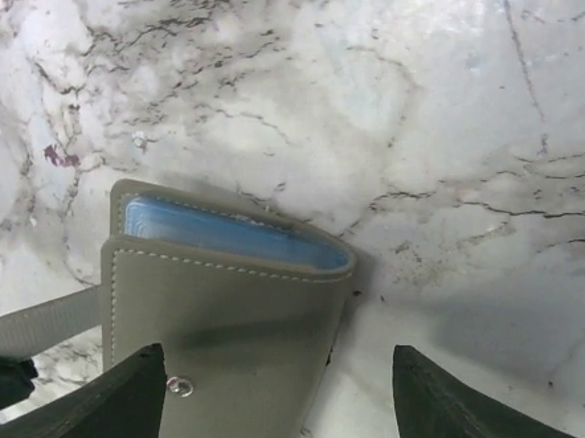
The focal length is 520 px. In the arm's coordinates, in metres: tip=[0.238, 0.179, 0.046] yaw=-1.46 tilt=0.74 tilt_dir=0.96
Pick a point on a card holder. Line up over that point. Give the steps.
Card holder: pixel (238, 287)
Going straight down, the gripper lands at: (302, 341)
Gap right in the image ≈ -0.012 m
Gap up in the image ≈ 0.019 m
Image right, in the arm's axes = (cos(yaw), sin(yaw)) = (cos(-1.46), sin(-1.46)) = (0.111, -0.994)
Image up, in the arm's axes = (-sin(yaw), cos(yaw)) = (0.994, 0.111)
Move = gap right * image right + gap up * image up = -0.012 * (0.111, -0.994) + 0.019 * (0.994, 0.111) = (0.018, 0.014) m
New position = tip + move = (0.238, 0.179) + (0.018, 0.014) = (0.256, 0.193) m
Length of the move = sqrt(0.018^2 + 0.014^2) = 0.023 m
Lined up before the move (within 0.02 m)? 0.023 >= 0.02, so no
